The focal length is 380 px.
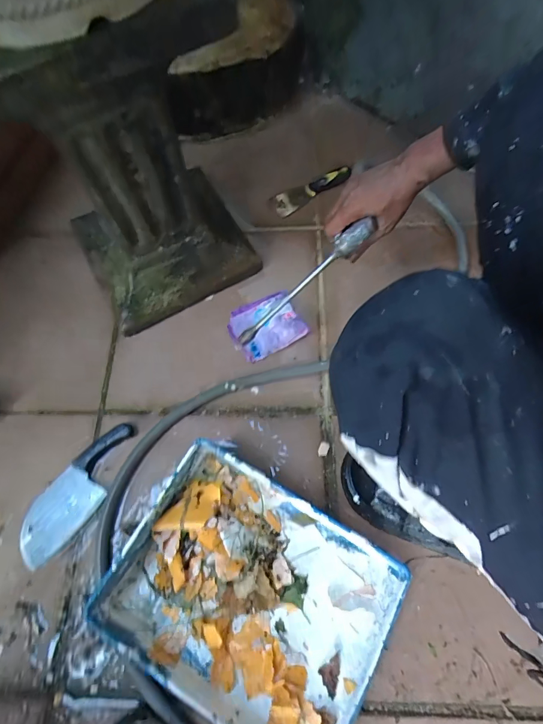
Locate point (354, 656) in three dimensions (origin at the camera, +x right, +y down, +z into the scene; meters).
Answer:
(0.109, 0.388, 0.498)

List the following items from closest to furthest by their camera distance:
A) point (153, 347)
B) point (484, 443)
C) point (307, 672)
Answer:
point (484, 443), point (307, 672), point (153, 347)

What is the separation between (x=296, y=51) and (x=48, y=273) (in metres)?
0.705

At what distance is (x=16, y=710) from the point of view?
1.711 feet

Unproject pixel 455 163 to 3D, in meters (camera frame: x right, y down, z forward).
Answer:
(0.222, -0.239, 0.456)

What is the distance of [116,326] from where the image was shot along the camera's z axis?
28.10 inches

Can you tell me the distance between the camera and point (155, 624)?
0.545 metres

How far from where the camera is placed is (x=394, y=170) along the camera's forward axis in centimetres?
47.9

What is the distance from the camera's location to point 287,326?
27.95 inches

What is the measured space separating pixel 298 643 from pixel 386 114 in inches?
41.03

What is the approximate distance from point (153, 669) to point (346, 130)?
3.575ft

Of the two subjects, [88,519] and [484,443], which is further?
[88,519]

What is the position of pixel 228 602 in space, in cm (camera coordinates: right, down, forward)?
(-5.9, 32.8, 51.7)

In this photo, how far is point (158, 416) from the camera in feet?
2.205

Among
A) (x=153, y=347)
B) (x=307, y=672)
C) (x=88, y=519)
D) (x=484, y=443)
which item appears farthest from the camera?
(x=153, y=347)

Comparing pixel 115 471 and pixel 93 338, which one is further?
pixel 93 338

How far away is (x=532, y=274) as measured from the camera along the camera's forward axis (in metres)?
0.360

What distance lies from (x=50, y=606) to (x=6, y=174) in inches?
31.53

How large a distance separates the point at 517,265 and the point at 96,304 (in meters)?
0.717

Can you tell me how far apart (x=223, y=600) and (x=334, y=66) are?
1.112 meters

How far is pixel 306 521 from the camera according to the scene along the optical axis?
0.576 metres

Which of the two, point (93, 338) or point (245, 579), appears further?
point (93, 338)

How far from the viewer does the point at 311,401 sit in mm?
672
